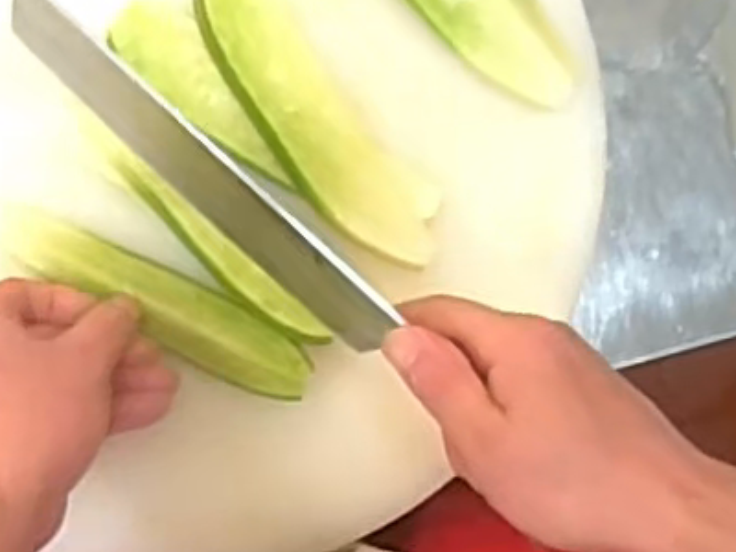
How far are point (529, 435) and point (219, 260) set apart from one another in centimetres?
19.4

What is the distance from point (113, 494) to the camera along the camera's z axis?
541mm

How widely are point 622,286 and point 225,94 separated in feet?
0.784

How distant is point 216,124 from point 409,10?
0.372 ft

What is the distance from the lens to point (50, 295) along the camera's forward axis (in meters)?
0.535

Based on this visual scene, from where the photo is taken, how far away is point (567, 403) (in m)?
0.414

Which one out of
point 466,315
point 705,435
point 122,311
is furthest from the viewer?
point 705,435

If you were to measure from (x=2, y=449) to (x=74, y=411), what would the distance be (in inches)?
1.38

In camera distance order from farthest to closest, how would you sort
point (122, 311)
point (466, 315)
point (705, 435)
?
point (705, 435) → point (122, 311) → point (466, 315)

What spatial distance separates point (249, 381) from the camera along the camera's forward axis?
21.32 inches

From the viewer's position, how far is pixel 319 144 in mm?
552

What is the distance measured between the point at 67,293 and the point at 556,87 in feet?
0.836

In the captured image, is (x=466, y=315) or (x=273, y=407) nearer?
(x=466, y=315)

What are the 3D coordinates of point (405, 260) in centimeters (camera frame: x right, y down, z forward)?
(1.8, -0.8, 55.7)

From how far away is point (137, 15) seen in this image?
1.832 feet

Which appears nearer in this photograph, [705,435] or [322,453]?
[322,453]

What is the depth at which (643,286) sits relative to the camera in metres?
0.634

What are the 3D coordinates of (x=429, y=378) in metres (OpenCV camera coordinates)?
(0.023, 0.037, 0.433)

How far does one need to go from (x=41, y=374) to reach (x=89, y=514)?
0.106 m

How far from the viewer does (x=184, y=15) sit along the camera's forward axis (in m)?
0.564

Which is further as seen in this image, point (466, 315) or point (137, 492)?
point (137, 492)

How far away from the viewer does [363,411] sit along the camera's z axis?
551 mm

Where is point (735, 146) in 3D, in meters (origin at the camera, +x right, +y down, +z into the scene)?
(0.207, -0.073, 0.646)
